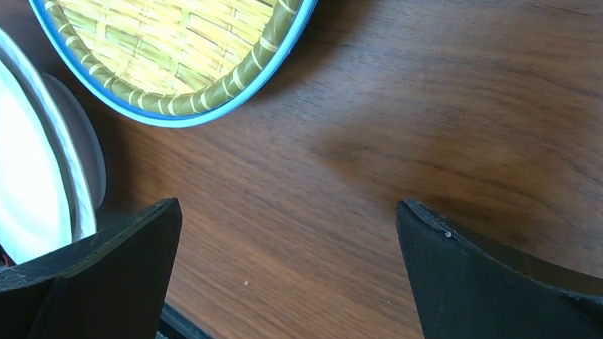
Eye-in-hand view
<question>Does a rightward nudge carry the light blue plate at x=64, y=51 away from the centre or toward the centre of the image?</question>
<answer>toward the centre</answer>
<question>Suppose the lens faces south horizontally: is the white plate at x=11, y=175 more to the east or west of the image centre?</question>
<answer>east</answer>
